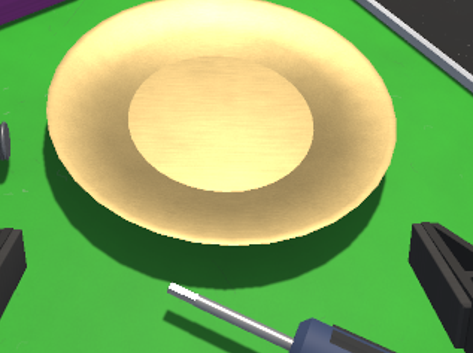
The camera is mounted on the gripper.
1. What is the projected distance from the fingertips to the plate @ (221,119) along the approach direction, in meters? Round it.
0.14
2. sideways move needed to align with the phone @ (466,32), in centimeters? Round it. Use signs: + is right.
14
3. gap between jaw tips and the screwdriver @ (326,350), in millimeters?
74
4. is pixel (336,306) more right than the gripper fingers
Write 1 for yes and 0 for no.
1
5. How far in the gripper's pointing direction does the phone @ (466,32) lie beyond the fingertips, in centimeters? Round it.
20
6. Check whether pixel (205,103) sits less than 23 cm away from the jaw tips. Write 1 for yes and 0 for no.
1
